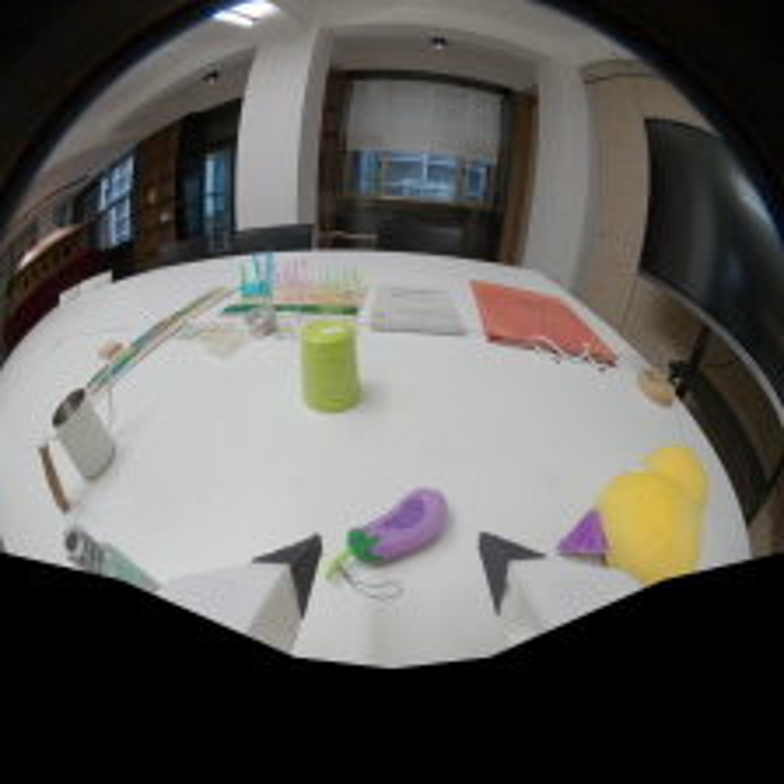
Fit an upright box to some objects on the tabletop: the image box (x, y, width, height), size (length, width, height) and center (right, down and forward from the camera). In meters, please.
1. purple eggplant toy: [326, 486, 122, 95], [0.102, 0.037, 0.033], [-0.004, 0.113, 0.209] m

